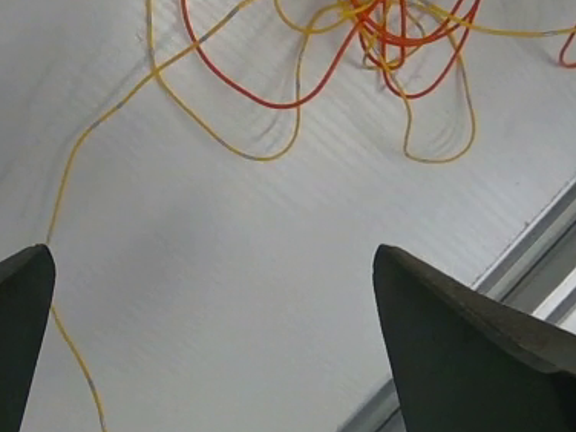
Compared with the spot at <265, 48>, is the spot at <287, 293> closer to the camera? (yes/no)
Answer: no
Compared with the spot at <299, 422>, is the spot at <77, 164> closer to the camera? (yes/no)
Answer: yes
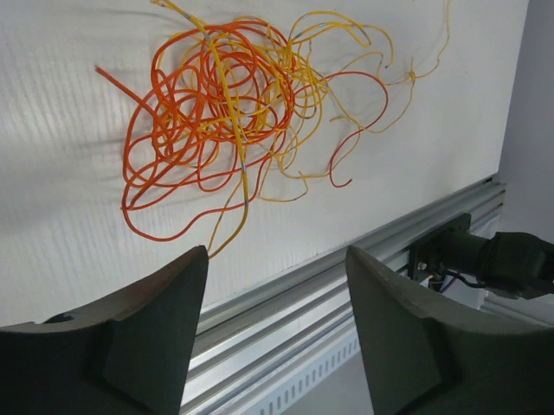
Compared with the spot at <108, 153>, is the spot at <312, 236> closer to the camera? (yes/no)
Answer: no
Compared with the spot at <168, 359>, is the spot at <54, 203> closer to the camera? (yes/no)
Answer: no
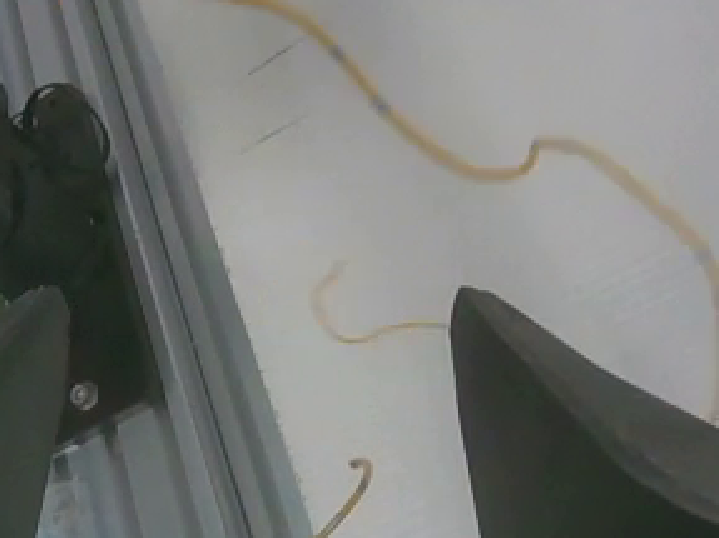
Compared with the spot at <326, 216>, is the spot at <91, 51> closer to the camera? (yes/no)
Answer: no
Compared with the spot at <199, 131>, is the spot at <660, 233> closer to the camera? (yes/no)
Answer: yes
